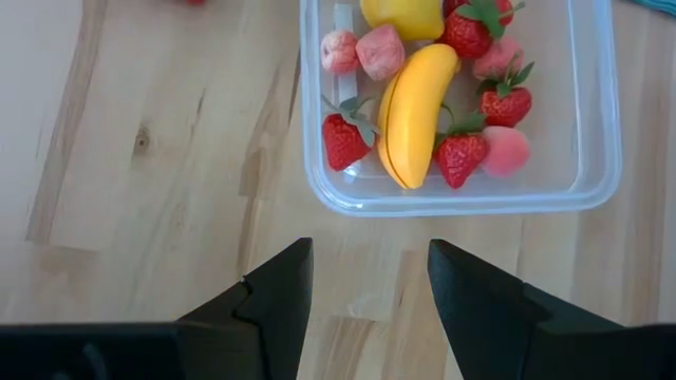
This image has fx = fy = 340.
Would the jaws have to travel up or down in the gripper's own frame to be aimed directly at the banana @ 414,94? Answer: up
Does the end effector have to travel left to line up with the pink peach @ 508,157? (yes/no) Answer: no
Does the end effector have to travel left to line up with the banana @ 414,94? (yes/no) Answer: no
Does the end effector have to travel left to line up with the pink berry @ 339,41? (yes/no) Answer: yes
